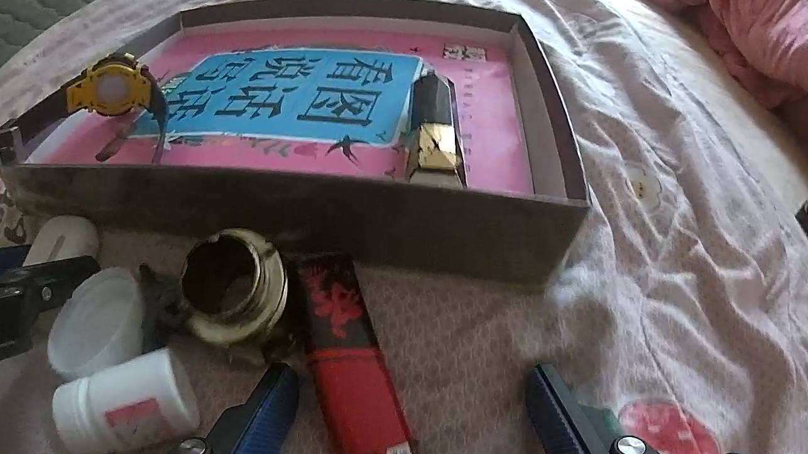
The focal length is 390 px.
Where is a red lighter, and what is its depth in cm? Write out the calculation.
Pixel: (360, 377)
Opposite edges: (315, 388), (386, 363)
Size in the image = √((386 - 315)² + (388 - 363)²) = 75 px
Actual size ≈ 2.3 cm
Distance = focal length · actual size / size in the image = 390 · 2.3 / 75 = 12.0 cm
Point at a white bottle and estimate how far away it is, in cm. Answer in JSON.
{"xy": [121, 409], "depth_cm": 8.3}
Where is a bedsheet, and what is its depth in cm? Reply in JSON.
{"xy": [643, 276], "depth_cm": 15.5}
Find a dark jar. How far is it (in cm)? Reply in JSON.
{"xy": [234, 286], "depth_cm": 11.0}
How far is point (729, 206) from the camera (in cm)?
18.5
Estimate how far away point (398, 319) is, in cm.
13.1
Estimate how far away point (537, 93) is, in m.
0.185
